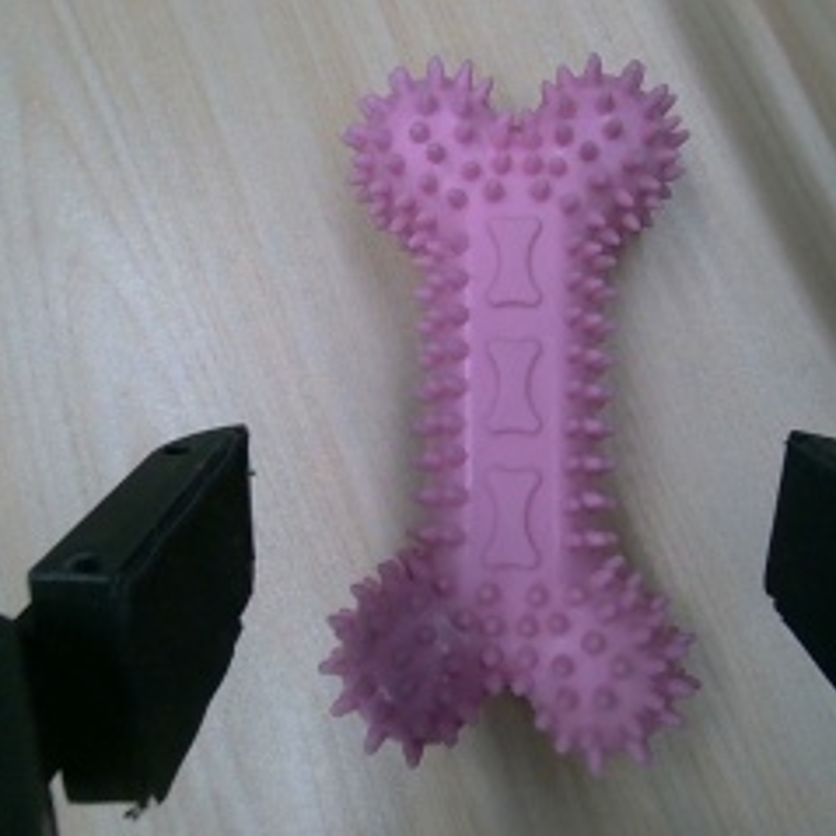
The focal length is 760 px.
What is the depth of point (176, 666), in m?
0.075
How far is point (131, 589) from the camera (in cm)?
6.6
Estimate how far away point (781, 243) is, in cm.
14.7
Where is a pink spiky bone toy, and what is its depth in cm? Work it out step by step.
Position in the image: (512, 606)
Endpoints: (498, 112), (509, 689)
Size in the image = sqrt((509 - 498)**2 + (689 - 112)**2) = 577 px
True size ~ 9.3 cm
Distance from the camera = focal length * true size / size in the image = 760 * 9.3 / 577 = 12.2 cm
